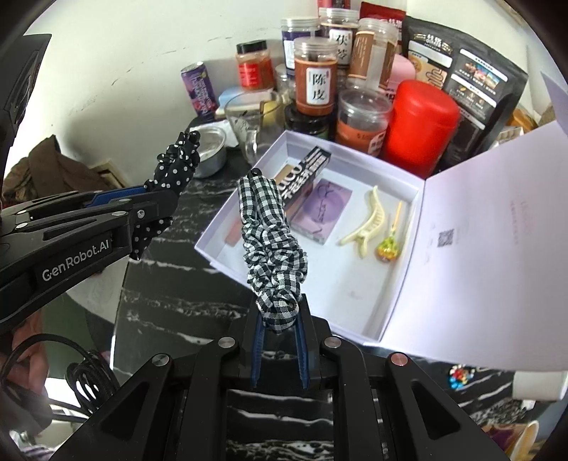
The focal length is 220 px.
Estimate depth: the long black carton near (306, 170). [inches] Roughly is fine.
10 in, roughly.
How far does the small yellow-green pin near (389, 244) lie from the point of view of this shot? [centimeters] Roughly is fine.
Estimated at 24 cm.
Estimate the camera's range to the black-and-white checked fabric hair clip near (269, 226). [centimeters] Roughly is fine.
12 cm from the camera.
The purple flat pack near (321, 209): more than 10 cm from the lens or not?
yes
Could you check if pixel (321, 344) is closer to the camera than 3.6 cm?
no
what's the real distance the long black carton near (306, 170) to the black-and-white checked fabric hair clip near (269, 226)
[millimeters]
They're about 168 mm apart.
